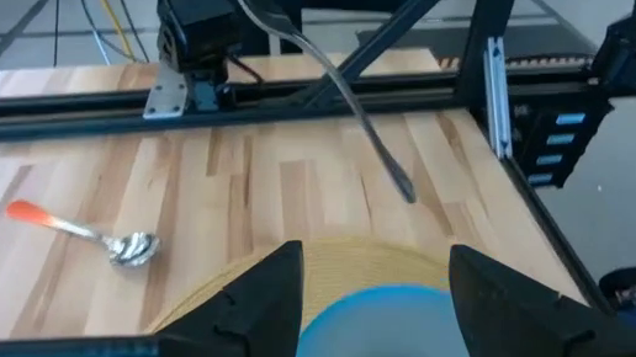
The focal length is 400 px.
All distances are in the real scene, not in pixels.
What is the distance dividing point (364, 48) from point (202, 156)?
0.784 feet

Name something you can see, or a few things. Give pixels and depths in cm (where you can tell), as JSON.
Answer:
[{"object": "orange handle", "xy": [84, 229], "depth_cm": 42.1}, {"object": "thin metal utensil", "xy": [366, 132]}]

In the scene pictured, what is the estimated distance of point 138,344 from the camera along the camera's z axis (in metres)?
0.037

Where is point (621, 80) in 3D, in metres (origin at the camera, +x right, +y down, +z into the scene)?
(0.451, -0.146, 0.561)

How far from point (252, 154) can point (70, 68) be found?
36.4 cm

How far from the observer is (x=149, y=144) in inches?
20.44

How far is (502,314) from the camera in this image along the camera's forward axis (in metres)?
0.074

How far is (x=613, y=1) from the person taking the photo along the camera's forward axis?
275.6cm

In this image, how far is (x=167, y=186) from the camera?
0.467m

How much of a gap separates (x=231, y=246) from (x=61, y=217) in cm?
18.9

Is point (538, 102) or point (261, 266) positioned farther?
point (538, 102)

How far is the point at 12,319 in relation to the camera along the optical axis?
35.6 cm

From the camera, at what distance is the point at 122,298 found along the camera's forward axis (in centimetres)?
36.7

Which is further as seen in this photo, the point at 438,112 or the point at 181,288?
the point at 438,112

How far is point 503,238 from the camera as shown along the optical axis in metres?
0.403

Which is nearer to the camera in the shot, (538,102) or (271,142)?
(271,142)

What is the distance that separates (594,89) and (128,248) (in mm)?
646

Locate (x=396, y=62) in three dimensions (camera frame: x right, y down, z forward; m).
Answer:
(0.129, -0.191, 0.653)
